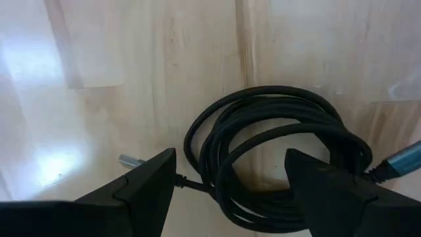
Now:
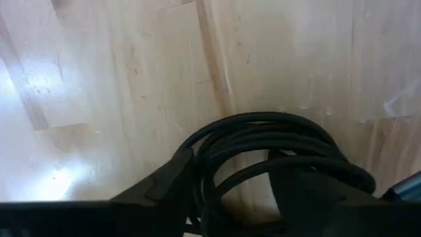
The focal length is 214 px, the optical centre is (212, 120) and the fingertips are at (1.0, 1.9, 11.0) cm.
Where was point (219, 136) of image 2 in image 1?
[239, 106]
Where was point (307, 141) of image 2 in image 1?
[315, 113]
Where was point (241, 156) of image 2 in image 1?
[257, 123]
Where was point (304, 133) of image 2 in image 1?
[314, 107]
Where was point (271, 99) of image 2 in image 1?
[290, 76]
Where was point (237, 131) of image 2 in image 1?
[255, 103]
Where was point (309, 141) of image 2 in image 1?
[317, 113]
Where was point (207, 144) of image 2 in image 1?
[228, 112]
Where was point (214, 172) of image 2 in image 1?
[229, 139]
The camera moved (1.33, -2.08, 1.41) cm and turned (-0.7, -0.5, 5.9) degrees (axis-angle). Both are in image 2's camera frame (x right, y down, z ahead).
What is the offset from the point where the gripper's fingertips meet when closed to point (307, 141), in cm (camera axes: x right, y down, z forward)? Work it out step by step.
Same point in image 1: (315, 113)
Lens distortion: small
Without the rotation = (315, 113) rotated by (0.7, 0.5, -5.9) degrees = (316, 100)
Shift in y = 100 - 141 = -41 px
Pixels from centre = 100 - 120 = -20 px
Depth = (focal length * move down - pixels from centre * move ahead) / shift = (214 * (-2.08) - (-20) * 1.41) / (-41) = (-445.12 - (-28.2)) / (-41) = -416.92 / (-41) = 10.2 cm
Right of the camera = (x - centre x) * depth / focal length = (307 - 212) * 10.2 / 214 = 4.5 cm
Down from the camera = (y - centre y) * depth / focal length = (141 - 120) * 10.2 / 214 = 1.0 cm
From the fingertips = (right, down, depth) - fingertips = (4.5, 1.0, 10.2) - (1.0, 1.9, 11.0) = (3.5, -0.9, -0.8) cm
If I closed now, would that point be between the fingertips? maybe
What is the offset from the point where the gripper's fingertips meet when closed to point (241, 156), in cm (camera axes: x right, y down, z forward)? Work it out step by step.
Same point in image 1: (257, 123)
Lens distortion: small
Without the rotation = (257, 123) rotated by (0.7, 0.5, -5.9) degrees = (259, 116)
Shift in y = 116 - 156 = -40 px
Pixels from centre = 116 - 120 = -4 px
Depth = (focal length * move down - pixels from centre * move ahead) / shift = (214 * (-2.08) - (-4) * 1.41) / (-40) = (-445.12 - (-5.64)) / (-40) = -439.48 / (-40) = 11.0 cm
Right of the camera = (x - centre x) * depth / focal length = (241 - 212) * 11.0 / 214 = 1.5 cm
Down from the camera = (y - centre y) * depth / focal length = (156 - 120) * 11.0 / 214 = 1.9 cm
From the fingertips = (right, down, depth) - fingertips = (1.5, 1.9, 11.0) - (1.0, 1.9, 11.0) = (0.5, 0.0, 0.0) cm
If I closed now, would that point be between the fingertips? yes
